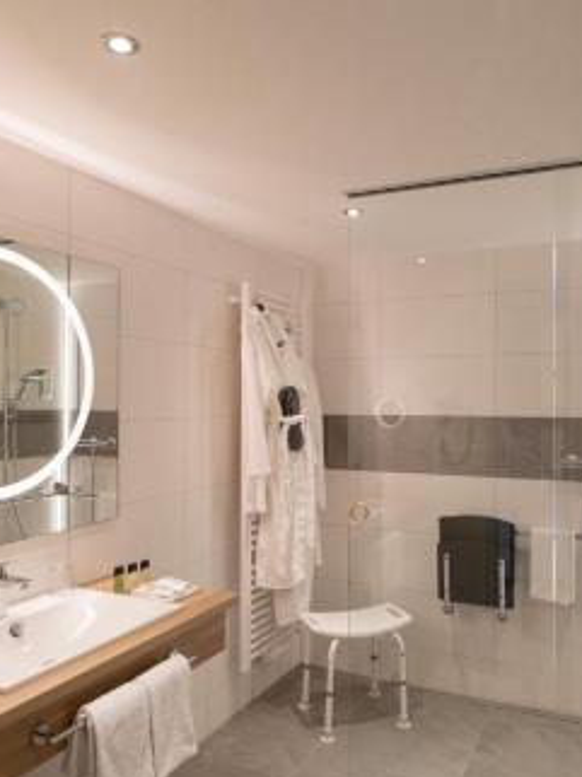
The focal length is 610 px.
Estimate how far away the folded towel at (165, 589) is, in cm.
216.6
